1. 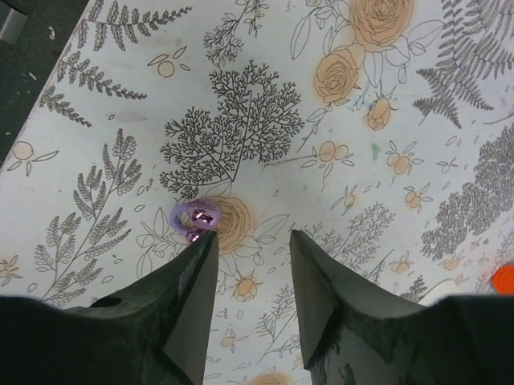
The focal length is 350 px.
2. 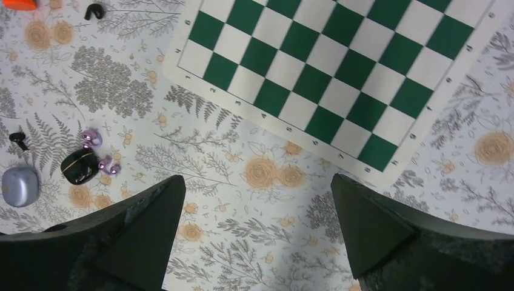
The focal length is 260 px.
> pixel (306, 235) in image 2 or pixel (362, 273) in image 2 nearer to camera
pixel (362, 273) in image 2
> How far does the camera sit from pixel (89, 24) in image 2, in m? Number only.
0.350
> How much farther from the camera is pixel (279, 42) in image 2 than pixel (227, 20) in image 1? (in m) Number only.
0.159
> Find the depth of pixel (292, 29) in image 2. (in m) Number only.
0.313
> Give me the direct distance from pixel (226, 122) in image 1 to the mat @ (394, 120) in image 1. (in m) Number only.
0.107
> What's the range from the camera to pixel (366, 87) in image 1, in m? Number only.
0.199
